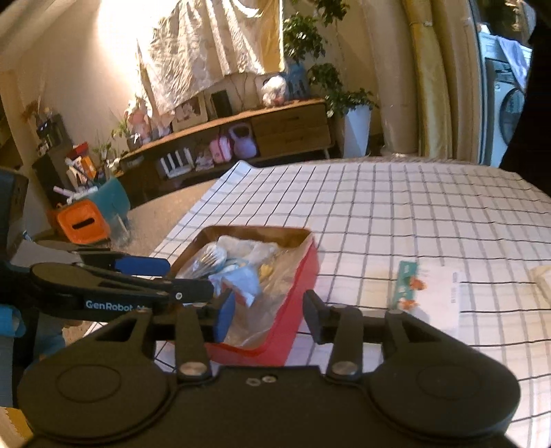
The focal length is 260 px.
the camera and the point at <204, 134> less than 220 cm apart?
Yep
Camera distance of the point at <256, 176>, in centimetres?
The point at <256, 176> sits about 64.7 cm away.
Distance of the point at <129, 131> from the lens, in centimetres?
169.9 cm or so.
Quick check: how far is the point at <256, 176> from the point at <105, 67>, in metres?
It comes to 1.993 m.
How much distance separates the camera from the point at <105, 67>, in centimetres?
Maybe 142.7 cm.
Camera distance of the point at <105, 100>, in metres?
Maybe 1.602 m.
